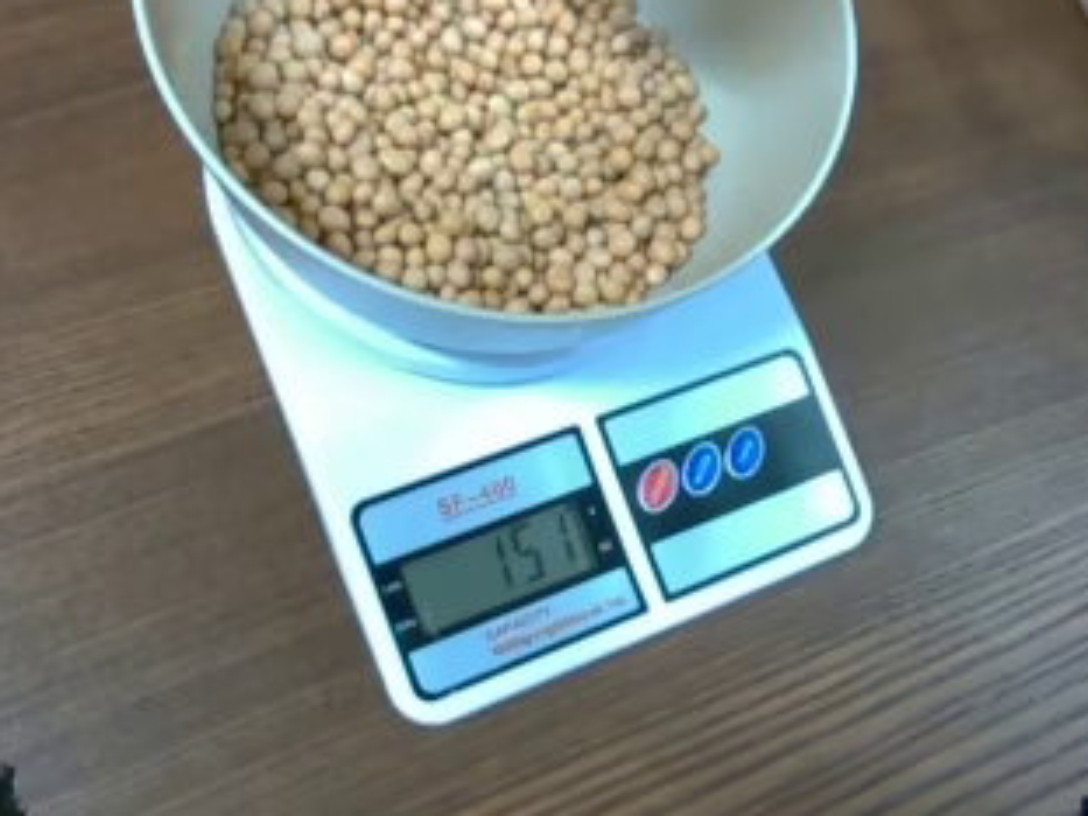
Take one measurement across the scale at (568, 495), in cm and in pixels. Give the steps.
True span ≈ 15.0 cm
Edge pixels: (303, 461), (776, 276)
Span in the image = √((776 - 303)² + (461 - 276)²) = 508 px
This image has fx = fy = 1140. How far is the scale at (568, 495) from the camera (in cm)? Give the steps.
Depth = focal length · true span / span in the image = 1140 · 15.0 / 508 = 33.7 cm
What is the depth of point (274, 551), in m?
0.313
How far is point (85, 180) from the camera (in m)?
0.331
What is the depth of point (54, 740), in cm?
28.8
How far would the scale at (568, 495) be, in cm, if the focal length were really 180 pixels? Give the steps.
Depth = focal length · true span / span in the image = 180 · 15.0 / 508 = 5.3 cm
